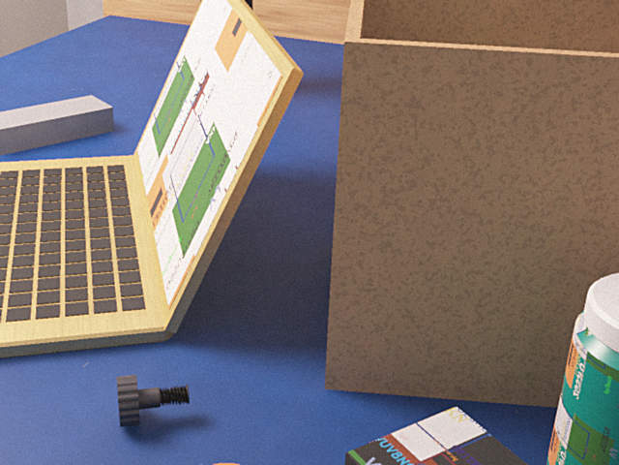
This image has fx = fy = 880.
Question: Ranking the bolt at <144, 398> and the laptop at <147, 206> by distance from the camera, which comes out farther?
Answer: the laptop

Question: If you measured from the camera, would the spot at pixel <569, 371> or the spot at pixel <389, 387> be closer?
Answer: the spot at pixel <569, 371>

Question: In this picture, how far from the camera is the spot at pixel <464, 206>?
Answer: 487 mm

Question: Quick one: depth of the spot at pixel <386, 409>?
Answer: 534 mm

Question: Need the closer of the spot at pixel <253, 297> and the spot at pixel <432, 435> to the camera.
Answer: the spot at pixel <432, 435>

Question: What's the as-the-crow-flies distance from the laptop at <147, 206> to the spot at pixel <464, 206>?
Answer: 335 mm

